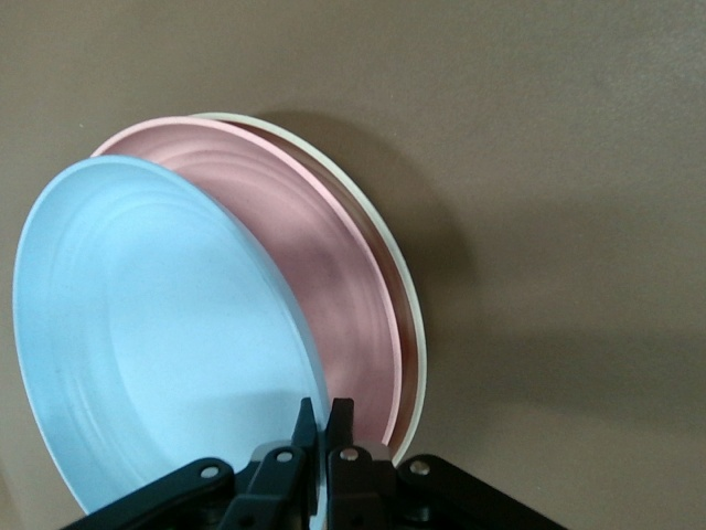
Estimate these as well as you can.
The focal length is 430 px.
[request] I want to know how far the beige plate at pixel [402, 287] is from the pink plate at pixel [330, 287]. Use a full sentence.
[reply] Measured point to point, the beige plate at pixel [402, 287] and the pink plate at pixel [330, 287] are 1.4 inches apart.
[request] I want to know how far point [34, 20] is from the blue plate at pixel [154, 332]. Use a full sentence.
[reply] Measured point to point, point [34, 20] and the blue plate at pixel [154, 332] are 8.6 inches apart.
[request] I want to know how far point [410, 462] is from point [359, 210]. Use a full sentence.
[reply] Measured point to point, point [410, 462] and point [359, 210] are 4.3 inches apart.
[request] I want to know how far point [297, 324] is from point [237, 419]. Use a full sentence.
[reply] Measured point to point, point [297, 324] and point [237, 419] are 3.6 inches apart.
[request] I want to know how far point [392, 416] is from point [142, 369]. Use a full sentence.
[reply] Measured point to point, point [392, 416] and point [142, 369] are 5.7 inches apart.
